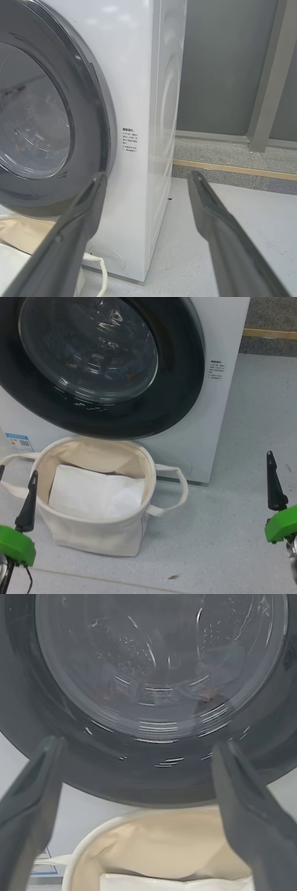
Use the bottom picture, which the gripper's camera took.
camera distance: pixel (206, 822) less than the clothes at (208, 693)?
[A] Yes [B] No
B
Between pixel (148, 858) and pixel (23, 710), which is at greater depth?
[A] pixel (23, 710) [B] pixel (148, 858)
B
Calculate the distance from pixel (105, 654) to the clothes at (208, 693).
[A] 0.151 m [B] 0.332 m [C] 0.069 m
A
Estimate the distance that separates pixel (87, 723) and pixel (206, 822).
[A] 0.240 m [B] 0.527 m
A
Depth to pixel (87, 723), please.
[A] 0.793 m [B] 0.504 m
B
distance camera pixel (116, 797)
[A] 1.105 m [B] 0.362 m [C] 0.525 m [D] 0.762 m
C
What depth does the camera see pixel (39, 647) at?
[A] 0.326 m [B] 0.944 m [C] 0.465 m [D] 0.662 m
C
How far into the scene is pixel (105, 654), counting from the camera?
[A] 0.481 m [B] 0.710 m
A
